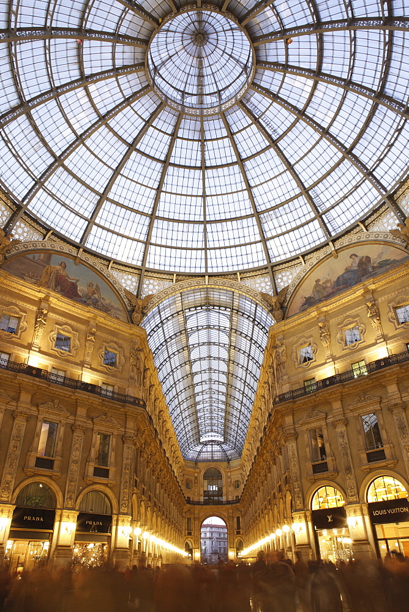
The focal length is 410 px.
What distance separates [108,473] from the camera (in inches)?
1158

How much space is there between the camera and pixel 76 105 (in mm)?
33125

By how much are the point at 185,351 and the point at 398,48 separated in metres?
43.7

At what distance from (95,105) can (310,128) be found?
18458 millimetres

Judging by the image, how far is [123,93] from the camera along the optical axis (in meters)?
34.9

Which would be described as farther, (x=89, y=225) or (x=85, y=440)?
(x=89, y=225)

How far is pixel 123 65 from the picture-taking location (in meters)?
33.1

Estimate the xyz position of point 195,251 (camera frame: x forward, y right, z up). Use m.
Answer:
(43.59, -0.95, 5.77)

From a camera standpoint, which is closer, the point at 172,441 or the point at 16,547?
the point at 16,547

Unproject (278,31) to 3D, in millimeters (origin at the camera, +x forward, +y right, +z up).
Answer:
(30781, 5594, 20648)

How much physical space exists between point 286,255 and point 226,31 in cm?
1978

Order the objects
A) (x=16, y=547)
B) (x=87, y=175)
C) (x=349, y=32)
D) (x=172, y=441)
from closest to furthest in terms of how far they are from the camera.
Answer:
(x=16, y=547), (x=349, y=32), (x=87, y=175), (x=172, y=441)

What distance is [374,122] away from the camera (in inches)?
1271

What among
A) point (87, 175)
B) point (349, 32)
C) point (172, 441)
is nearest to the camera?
point (349, 32)

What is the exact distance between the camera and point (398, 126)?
3091 centimetres

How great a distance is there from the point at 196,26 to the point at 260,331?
31.3m

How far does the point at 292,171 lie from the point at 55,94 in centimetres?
2108

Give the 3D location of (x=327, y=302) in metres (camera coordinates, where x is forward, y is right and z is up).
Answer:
(33.88, 10.21, 0.28)

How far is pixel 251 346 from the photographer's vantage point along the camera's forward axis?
55094mm

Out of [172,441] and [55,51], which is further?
[172,441]

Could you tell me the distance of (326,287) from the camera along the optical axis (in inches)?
1399

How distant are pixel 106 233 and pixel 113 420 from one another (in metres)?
18.0

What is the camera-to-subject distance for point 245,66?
3466 cm
